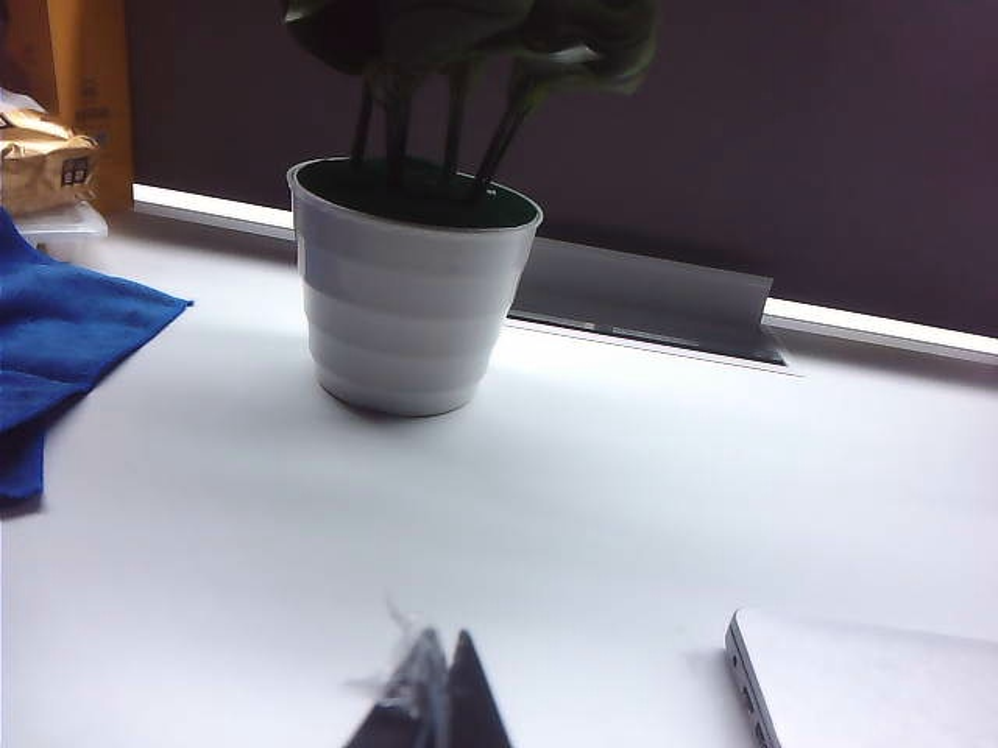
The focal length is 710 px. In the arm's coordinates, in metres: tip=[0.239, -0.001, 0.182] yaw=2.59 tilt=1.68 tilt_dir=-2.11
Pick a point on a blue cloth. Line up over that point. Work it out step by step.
Blue cloth: at (63, 351)
Spot straight below the gripper: below the image
Offset right in the image ≈ -0.256 m
Offset up in the image ≈ 0.333 m
Image right, in the arm's axes = (cos(yaw), sin(yaw)) = (cos(2.59), sin(2.59)) = (-0.852, 0.524)
Image up, in the arm's axes = (-sin(yaw), cos(yaw)) = (-0.524, -0.852)
Move = offset right * image right + offset up * image up = -0.256 * (-0.852, 0.524) + 0.333 * (-0.524, -0.852) = (0.044, -0.418) m
New position = tip + move = (0.239, -0.001) + (0.044, -0.418) = (0.283, -0.419) m
Distance to move = sqrt(0.044^2 + (-0.418)^2) = 0.420 m
Already lined up (within 0.02 m)? 0.420 >= 0.02, so no
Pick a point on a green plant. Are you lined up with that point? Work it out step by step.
Green plant: at (409, 289)
Spot straight below the gripper: below the image
Offset right in the image ≈ -0.046 m
Offset up in the image ≈ 0.305 m
Image right, in the arm's axes = (cos(yaw), sin(yaw)) = (cos(2.59), sin(2.59)) = (-0.852, 0.524)
Image up, in the arm's axes = (-sin(yaw), cos(yaw)) = (-0.524, -0.852)
Move = offset right * image right + offset up * image up = -0.046 * (-0.852, 0.524) + 0.305 * (-0.524, -0.852) = (-0.121, -0.284) m
New position = tip + move = (0.239, -0.001) + (-0.121, -0.284) = (0.118, -0.285) m
Distance to move = sqrt((-0.121)^2 + (-0.284)^2) = 0.309 m
Lined up (within 0.02 m)? 0.309 >= 0.02, so no
